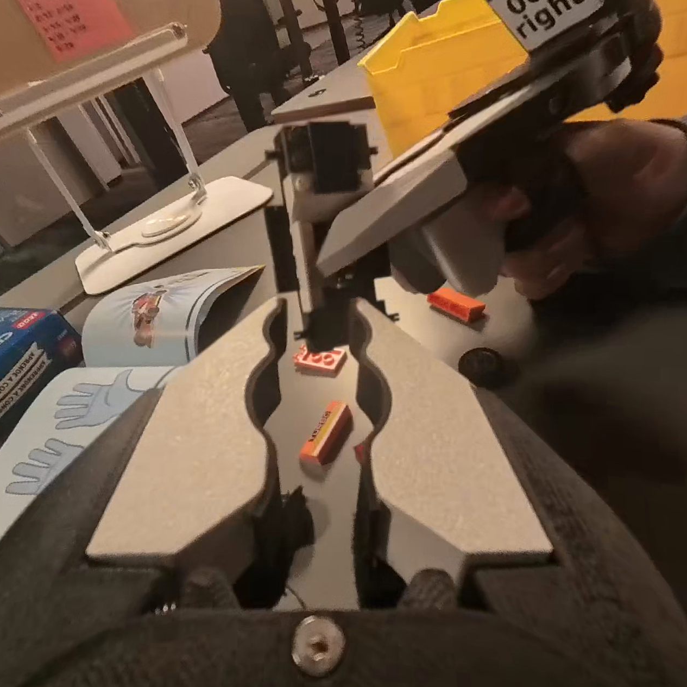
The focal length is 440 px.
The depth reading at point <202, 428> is 0.083 m.
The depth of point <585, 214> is 0.201 m.
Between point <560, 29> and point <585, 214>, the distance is 0.083 m.
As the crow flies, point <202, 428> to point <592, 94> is 0.166 m.
